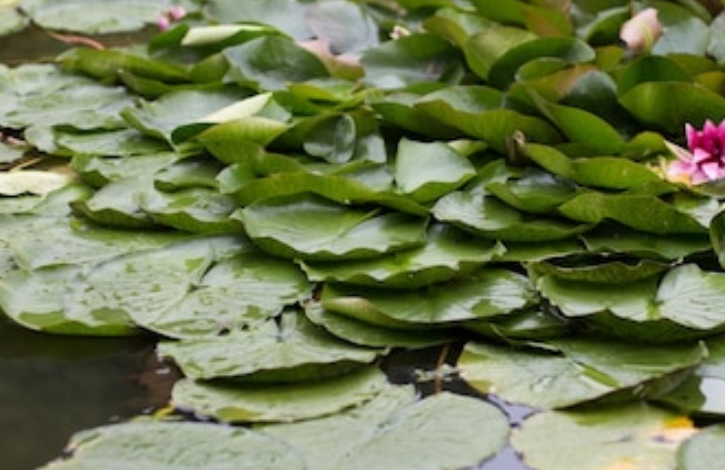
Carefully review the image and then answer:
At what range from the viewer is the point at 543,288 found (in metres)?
1.85

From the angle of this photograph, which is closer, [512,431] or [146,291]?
[512,431]

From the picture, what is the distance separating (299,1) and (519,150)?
3.26 ft

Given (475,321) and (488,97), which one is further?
(488,97)

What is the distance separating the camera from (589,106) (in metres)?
2.34

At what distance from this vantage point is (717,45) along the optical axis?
2.56 meters

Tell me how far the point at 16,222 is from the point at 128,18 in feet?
4.30

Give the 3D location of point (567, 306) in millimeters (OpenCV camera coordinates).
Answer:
(268, 94, 1804)

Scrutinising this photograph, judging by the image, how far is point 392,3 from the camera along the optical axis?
10.0ft

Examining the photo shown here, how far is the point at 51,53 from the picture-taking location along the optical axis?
128 inches

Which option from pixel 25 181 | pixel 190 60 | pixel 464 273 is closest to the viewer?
pixel 464 273

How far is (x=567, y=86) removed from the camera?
234cm

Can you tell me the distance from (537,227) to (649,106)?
0.44 metres

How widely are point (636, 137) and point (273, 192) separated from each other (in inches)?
24.1

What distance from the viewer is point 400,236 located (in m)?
2.00

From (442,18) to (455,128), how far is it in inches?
15.7

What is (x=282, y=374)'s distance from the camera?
1.73 meters

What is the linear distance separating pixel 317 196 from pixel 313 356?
0.43 meters

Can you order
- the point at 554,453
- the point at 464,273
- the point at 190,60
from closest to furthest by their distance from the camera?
the point at 554,453, the point at 464,273, the point at 190,60

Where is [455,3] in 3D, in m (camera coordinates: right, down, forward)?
(0.21, -0.52, 3.12)

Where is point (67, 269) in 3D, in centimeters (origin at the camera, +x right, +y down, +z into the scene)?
(-44, 5, 204)

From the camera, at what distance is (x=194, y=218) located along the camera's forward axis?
2111 mm

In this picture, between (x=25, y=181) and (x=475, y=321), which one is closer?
(x=475, y=321)
